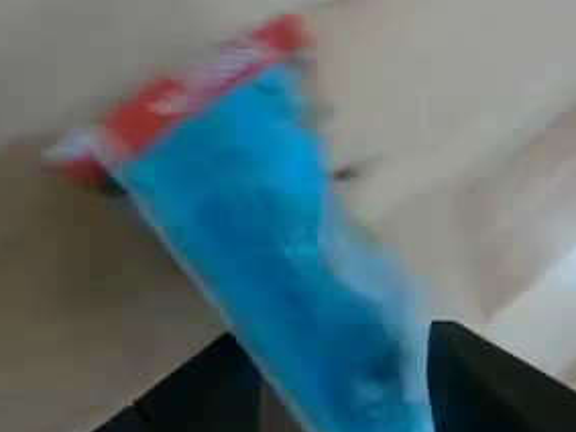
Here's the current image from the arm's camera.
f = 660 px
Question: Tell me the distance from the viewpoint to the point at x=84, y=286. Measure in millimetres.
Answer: The depth is 111 mm.

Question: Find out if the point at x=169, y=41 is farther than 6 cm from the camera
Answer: Yes.

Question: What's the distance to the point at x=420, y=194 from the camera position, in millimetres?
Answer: It's about 148 mm away.

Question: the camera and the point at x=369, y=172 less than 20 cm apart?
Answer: Yes.

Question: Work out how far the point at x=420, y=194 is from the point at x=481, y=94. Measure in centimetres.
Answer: They're about 2.8 cm apart.

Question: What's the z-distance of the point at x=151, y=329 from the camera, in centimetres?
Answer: 11.9 cm from the camera.

